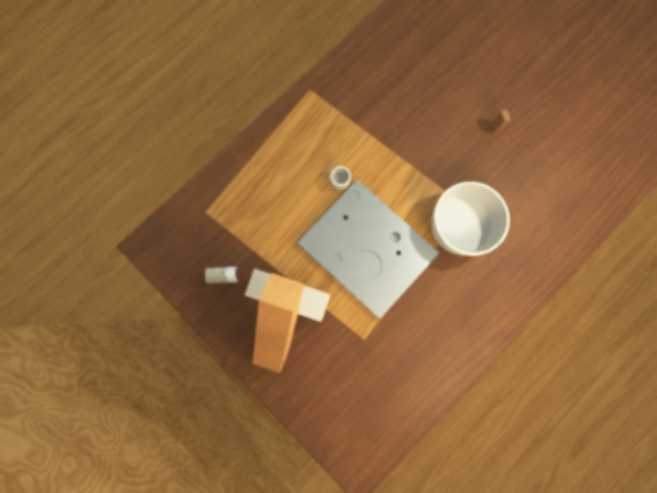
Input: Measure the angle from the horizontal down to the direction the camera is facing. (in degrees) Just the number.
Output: 82
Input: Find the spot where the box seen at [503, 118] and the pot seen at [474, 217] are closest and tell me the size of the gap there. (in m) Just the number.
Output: 0.12
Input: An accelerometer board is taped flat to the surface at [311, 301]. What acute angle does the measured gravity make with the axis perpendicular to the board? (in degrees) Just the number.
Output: 0
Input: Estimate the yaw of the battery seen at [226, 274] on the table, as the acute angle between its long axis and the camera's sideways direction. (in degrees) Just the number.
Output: 3
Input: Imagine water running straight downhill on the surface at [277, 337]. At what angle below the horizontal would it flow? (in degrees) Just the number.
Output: 58
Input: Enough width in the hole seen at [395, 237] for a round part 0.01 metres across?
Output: Yes.
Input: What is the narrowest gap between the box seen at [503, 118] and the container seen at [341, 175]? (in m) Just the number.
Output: 0.27
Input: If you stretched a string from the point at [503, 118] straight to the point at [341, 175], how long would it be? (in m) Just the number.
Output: 0.29
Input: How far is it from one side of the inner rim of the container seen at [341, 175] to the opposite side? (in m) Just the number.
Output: 0.03
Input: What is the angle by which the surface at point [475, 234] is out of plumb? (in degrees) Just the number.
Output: 90
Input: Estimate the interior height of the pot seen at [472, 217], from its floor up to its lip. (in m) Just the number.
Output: 0.05
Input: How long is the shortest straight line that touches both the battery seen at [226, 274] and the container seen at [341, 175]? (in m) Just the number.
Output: 0.22
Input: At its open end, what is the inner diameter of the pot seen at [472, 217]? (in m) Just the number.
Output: 0.11
